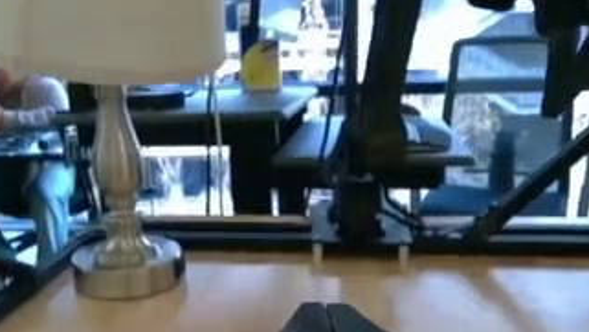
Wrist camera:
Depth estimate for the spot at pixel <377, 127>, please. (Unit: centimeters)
That's 70 centimeters.

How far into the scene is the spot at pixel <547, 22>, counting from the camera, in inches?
Approximately 16 inches.

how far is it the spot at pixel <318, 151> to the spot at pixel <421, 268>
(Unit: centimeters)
It's about 42 centimeters.

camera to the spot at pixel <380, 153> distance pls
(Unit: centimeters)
It's 71 centimeters away.

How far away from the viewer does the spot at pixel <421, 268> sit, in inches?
It's 28 inches away.

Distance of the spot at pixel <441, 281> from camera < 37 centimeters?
No

